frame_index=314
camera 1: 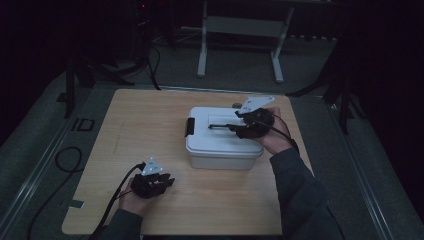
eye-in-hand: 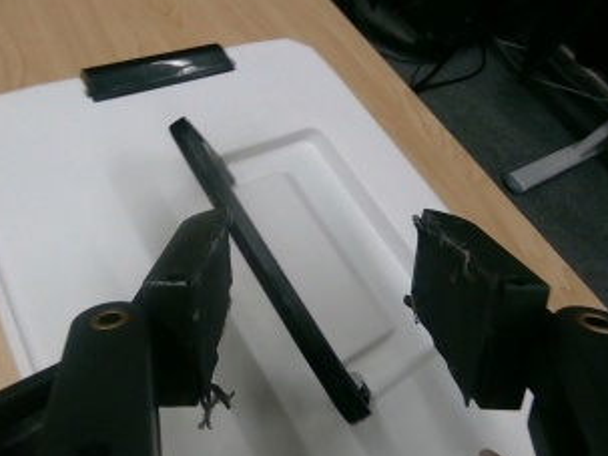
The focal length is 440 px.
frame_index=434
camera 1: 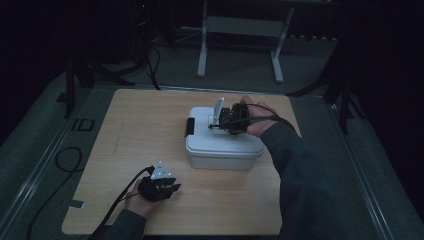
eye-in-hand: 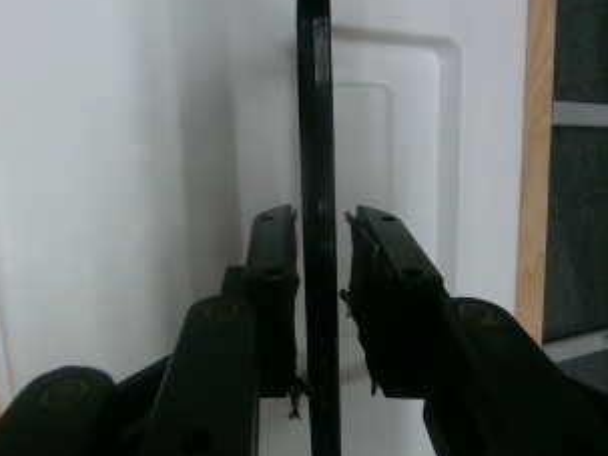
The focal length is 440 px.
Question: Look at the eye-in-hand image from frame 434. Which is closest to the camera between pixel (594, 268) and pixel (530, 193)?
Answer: In the comparison between pixel (594, 268) and pixel (530, 193), the closer to the camera is pixel (530, 193).

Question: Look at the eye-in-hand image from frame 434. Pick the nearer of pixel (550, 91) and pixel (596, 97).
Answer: Between pixel (596, 97) and pixel (550, 91), the nearer to the camera turns out to be pixel (550, 91).

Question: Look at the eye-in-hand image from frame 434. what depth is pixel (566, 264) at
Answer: The range from the camera to pixel (566, 264) is 1456 millimetres.

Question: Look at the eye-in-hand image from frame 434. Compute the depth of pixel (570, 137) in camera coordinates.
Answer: In camera coordinates, pixel (570, 137) has a depth of 1373 millimetres.

